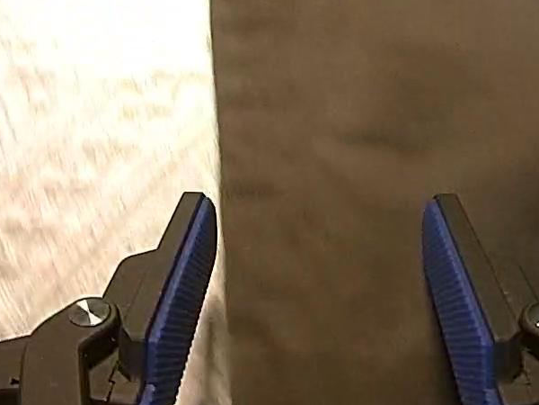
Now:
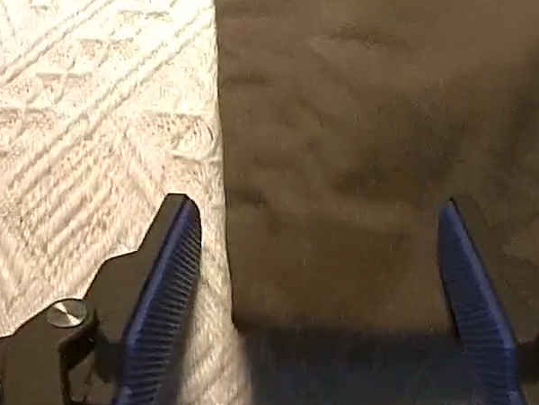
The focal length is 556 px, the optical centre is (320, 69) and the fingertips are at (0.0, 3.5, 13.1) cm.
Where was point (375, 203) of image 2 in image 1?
[382, 333]
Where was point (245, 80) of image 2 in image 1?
[249, 190]
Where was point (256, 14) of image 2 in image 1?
[259, 109]
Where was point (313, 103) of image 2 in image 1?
[319, 215]
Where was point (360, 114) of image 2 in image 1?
[368, 226]
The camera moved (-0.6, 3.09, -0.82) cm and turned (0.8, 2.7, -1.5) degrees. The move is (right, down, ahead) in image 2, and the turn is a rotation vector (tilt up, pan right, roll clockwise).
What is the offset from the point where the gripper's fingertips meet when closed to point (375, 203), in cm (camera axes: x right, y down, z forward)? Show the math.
Match in image 1: (382, 333)
Lens distortion: too large to triangulate
Depth by eye ≈ 12.6 cm
Right of the camera = (x - centre x) · depth / focal length = (375 - 320) · 12.6 / 556 = 1.2 cm
Down from the camera = (y - centre y) · depth / focal length = (203 - 69) · 12.6 / 556 = 3.0 cm
From the fingertips = (right, down, depth) - fingertips = (1.2, 3.0, 12.6) - (0.0, 3.5, 13.1) = (1.2, -0.5, -0.5) cm
Would the fingertips close on that exact spot? yes
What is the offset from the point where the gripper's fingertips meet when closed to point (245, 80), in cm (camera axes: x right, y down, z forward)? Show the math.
Match in image 1: (249, 190)
Lens distortion: small
Corrected for the turn = (249, 190) rotated by (-0.8, -2.7, 1.5) degrees = (219, 197)
Parallax in y = 197 - 80 = 117 px
Pixels from centre = 197 - 69 = 128 px
Depth = (focal length · move down - pixels from centre · move ahead) / parallax = (556 · 3.09 - 128 · (-0.82)) / 117 = (1718.04 - (-104.96)) / 117 = 1823 / 117 = 15.6 cm
Right of the camera = (x - centre x) · depth / focal length = (245 - 320) · 15.6 / 556 = -2.1 cm
Down from the camera = (y - centre y) · depth / focal length = (80 - 69) · 15.6 / 556 = 0.3 cm
From the fingertips = (right, down, depth) - fingertips = (-2.1, 0.3, 15.6) - (0.0, 3.5, 13.1) = (-2.1, -3.2, 2.5) cm
Would the fingertips close on that exact spot? no
